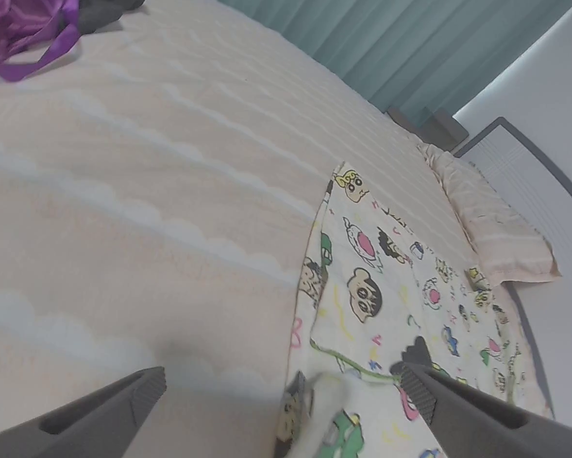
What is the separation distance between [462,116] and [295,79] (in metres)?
1.388

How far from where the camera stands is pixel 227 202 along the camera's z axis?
7.12 inches

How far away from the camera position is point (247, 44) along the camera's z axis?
52.8 cm

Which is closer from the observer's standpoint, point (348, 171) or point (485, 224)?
point (348, 171)

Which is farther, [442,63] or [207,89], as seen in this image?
[442,63]

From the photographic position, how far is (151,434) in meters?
0.077

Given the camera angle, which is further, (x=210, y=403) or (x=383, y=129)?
(x=383, y=129)

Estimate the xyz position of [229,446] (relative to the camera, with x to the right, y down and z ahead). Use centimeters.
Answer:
(-2.6, 10.0, 9.0)

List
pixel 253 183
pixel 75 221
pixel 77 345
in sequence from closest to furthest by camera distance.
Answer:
pixel 77 345, pixel 75 221, pixel 253 183

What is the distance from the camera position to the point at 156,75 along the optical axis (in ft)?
0.753

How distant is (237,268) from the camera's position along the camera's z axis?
153 millimetres

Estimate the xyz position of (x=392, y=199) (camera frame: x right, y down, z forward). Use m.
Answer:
(0.178, -0.052, 0.405)

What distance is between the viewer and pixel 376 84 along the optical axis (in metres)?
1.315

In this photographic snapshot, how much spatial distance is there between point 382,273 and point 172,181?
208mm

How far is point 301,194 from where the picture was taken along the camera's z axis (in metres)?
0.244

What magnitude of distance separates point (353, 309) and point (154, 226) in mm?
154

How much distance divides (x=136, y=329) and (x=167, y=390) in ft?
0.103

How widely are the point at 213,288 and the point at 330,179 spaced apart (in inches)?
8.39

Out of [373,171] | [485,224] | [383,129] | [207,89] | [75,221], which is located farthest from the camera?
[383,129]

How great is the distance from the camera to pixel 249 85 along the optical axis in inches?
13.72

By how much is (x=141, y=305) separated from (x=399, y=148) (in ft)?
2.828

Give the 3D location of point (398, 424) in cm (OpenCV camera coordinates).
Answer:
(8.3, 14.0, 14.1)

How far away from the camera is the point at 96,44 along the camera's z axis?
0.206m
